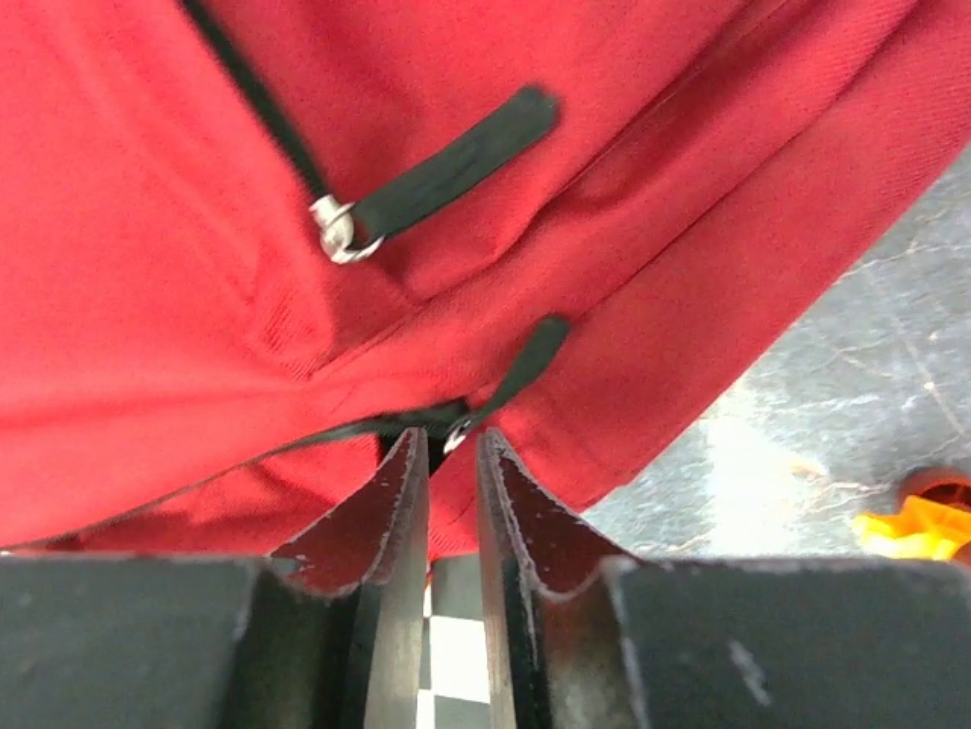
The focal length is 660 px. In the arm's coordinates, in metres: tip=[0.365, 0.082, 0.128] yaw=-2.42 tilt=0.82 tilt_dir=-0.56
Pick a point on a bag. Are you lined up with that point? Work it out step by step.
Bag: at (93, 228)
Spot straight below the gripper: (489, 415)
Error right in the image: about -0.113 m
Error up in the image: about 0.053 m
Image right, in the arm's axes = (cos(yaw), sin(yaw)) = (cos(-2.42), sin(-2.42)) = (-0.751, -0.661)
Image up, in the arm's axes = (-sin(yaw), cos(yaw)) = (0.661, -0.751)
Move = error right * image right + error up * image up = -0.113 * (-0.751, -0.661) + 0.053 * (0.661, -0.751) = (0.120, 0.035) m
Target = tip + move = (0.365, 0.082) + (0.120, 0.035) = (0.485, 0.117) m
Distance to move = sqrt(0.120^2 + 0.035^2) = 0.125 m
Lined up (within 0.02 m)? 0.125 >= 0.02, so no
